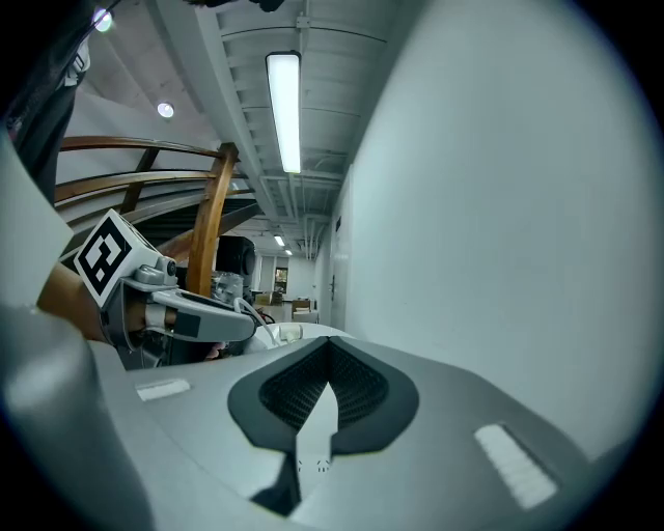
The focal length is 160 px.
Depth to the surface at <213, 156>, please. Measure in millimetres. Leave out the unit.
995
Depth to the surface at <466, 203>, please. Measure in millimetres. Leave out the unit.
265
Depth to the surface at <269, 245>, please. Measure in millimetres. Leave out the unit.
3669
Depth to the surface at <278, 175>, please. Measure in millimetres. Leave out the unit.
1779
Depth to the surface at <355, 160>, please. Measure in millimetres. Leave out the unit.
1207
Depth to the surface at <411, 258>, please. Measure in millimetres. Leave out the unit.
470
